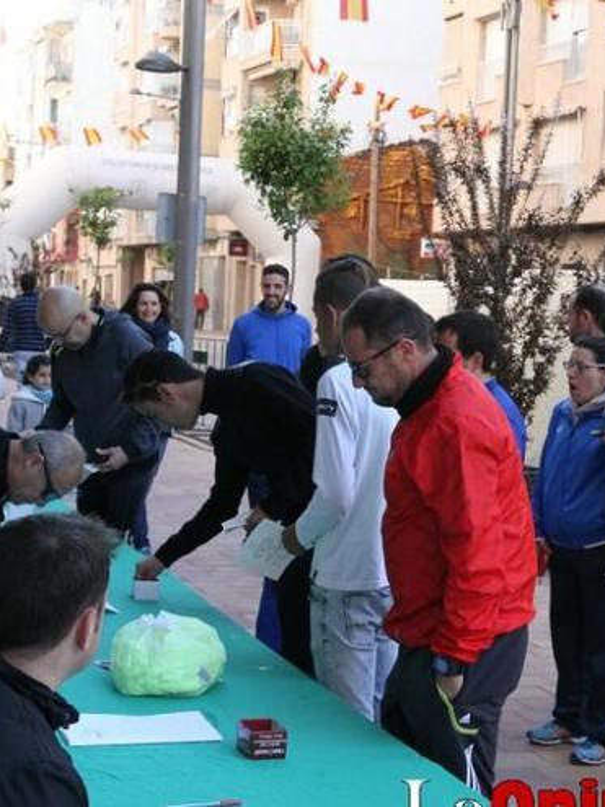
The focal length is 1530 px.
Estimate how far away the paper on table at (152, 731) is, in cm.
374.8
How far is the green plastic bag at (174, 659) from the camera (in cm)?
414.5
